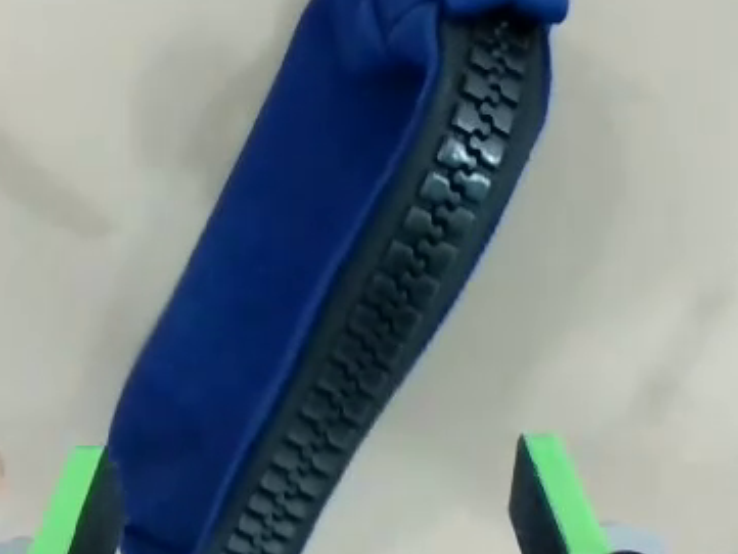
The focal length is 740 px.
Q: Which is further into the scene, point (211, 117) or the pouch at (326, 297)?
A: point (211, 117)
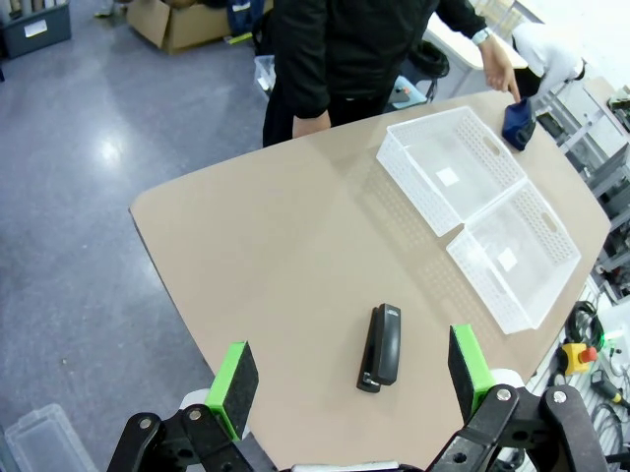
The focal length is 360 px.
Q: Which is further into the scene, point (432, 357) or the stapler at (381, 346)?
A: point (432, 357)
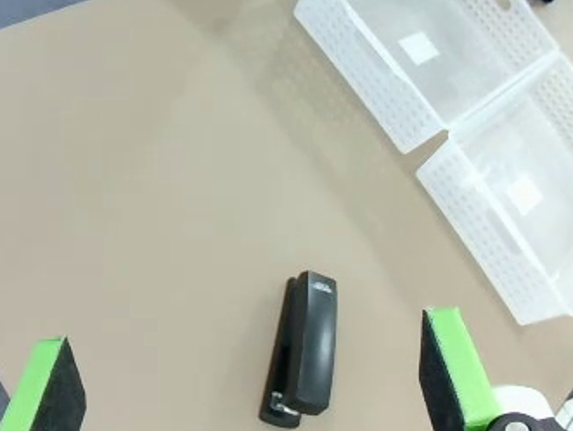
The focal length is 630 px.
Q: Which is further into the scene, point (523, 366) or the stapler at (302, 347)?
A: point (523, 366)
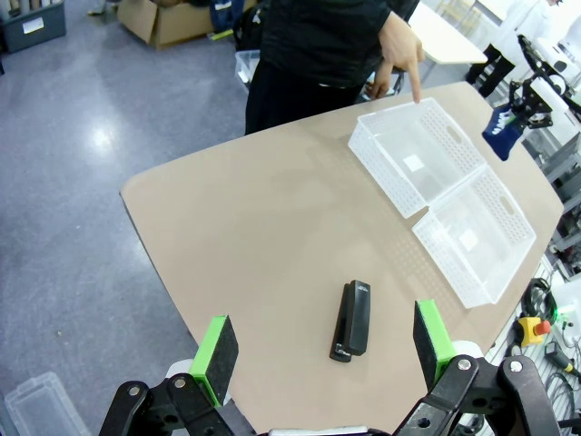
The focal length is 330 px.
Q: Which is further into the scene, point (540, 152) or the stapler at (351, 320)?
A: point (540, 152)
